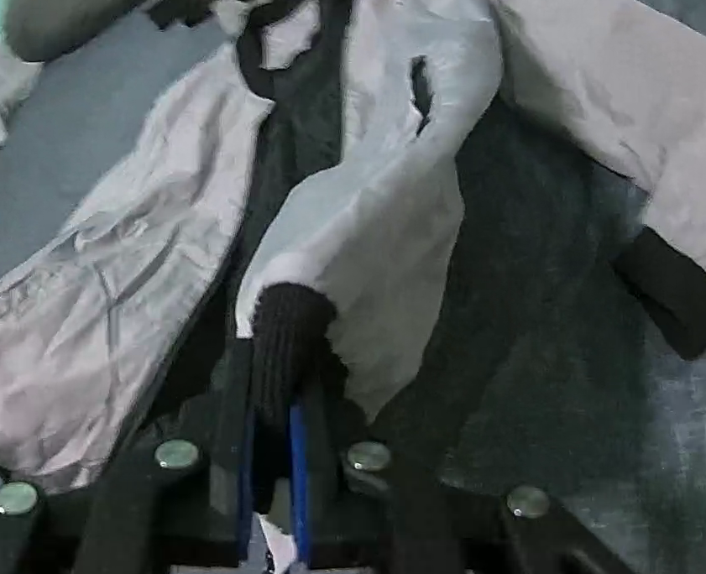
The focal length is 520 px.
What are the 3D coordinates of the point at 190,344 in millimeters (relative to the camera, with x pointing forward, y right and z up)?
(466, -151, -57)

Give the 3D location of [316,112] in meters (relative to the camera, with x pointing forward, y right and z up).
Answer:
(0.508, -0.036, 0.180)

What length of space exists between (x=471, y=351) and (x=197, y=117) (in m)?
0.440

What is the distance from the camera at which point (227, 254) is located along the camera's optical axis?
1.616ft

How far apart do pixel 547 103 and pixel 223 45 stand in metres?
0.450

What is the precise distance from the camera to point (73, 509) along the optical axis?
0.223 feet

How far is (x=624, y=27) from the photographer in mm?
348

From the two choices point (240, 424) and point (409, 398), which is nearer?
point (240, 424)

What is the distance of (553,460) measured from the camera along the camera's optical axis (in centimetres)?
29.8

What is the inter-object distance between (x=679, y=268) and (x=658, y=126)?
11.3cm

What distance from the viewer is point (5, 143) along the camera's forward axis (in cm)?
104.6

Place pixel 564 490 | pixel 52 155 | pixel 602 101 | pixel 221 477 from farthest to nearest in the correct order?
1. pixel 52 155
2. pixel 602 101
3. pixel 564 490
4. pixel 221 477

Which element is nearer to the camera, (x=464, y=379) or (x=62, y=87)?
(x=464, y=379)

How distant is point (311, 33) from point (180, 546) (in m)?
0.603

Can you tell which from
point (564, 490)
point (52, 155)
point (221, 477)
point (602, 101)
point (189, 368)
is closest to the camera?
point (221, 477)

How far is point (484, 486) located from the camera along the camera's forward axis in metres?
0.314

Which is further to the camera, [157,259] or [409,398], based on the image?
[157,259]

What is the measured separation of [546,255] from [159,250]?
1.268 feet

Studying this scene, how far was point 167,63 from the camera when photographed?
747 mm

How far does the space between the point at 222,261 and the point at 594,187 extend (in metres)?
0.347

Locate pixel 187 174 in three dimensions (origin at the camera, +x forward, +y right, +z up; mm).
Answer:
(556, -190, 129)

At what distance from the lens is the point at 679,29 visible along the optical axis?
32.3 cm

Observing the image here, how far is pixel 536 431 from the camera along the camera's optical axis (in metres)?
0.312
